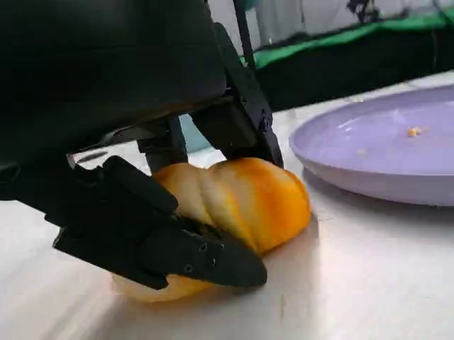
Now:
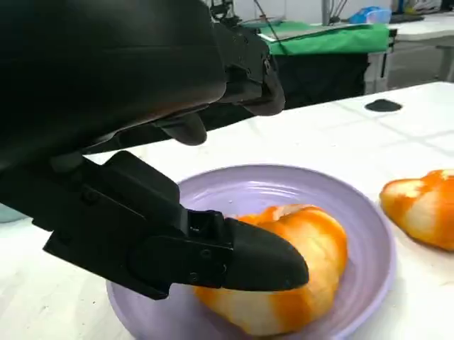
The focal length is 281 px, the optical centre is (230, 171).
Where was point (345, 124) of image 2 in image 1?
out of view
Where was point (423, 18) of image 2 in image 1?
out of view
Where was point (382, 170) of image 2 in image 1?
out of view
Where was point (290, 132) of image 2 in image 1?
out of view
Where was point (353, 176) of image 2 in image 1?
out of view
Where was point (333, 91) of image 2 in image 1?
out of view
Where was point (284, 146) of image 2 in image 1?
out of view
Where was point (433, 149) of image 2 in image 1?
out of view
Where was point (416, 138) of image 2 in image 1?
out of view
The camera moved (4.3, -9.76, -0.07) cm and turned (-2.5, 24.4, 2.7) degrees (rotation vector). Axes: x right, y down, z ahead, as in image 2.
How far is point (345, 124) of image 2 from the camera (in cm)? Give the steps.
Match in image 1: out of view, so can't triangulate
Depth: about 43.2 cm
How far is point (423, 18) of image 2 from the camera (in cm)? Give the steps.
Match in image 1: out of view, so can't triangulate
Depth: about 114.7 cm
